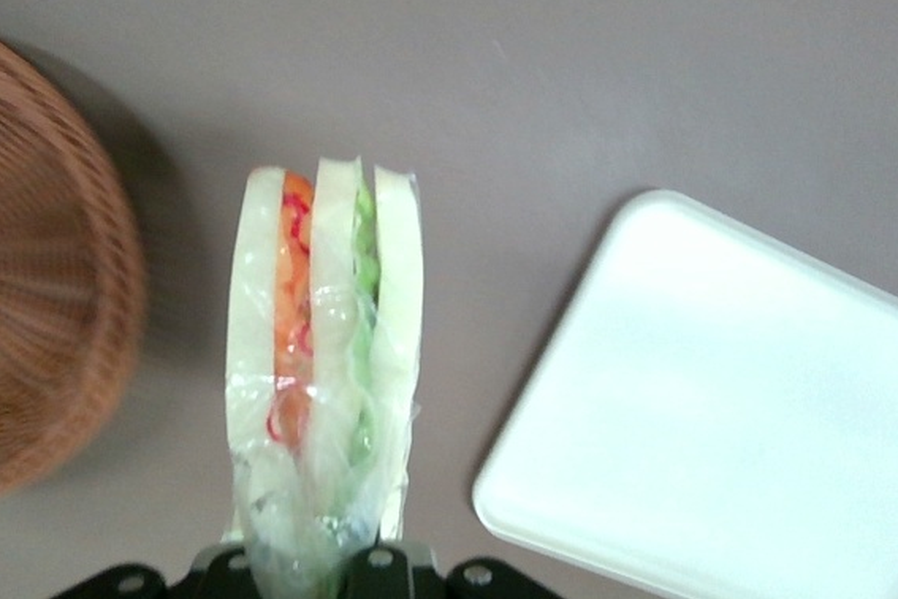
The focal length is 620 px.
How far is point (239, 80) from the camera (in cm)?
36.4
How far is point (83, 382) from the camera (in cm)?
36.5
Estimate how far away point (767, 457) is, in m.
0.447
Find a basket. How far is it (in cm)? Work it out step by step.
Location: (21, 265)
Opposite edges: (20, 59), (20, 485)
Size in pixels = 485 − 59 = 426 px
Real size ≈ 24.0 cm
Distance from the camera = focal length × real size ÷ size in pixels = 620 × 24.0 ÷ 426 = 34.9 cm
